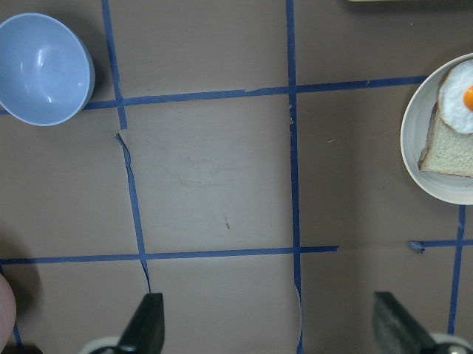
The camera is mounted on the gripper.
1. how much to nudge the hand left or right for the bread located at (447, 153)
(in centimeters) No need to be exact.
26 centimeters to the right
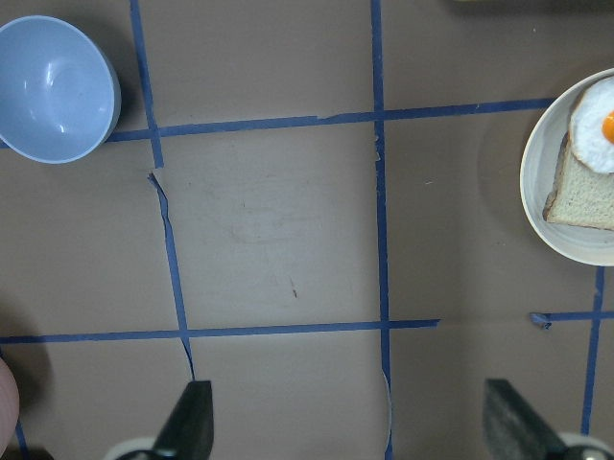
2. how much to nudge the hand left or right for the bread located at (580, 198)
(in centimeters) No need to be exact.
26 centimeters to the right
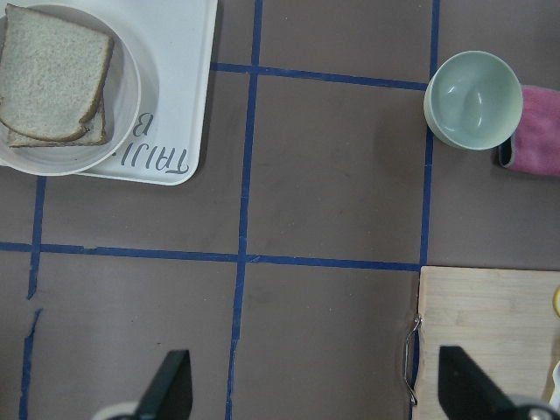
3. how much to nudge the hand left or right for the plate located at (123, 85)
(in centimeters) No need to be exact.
21 centimeters to the left
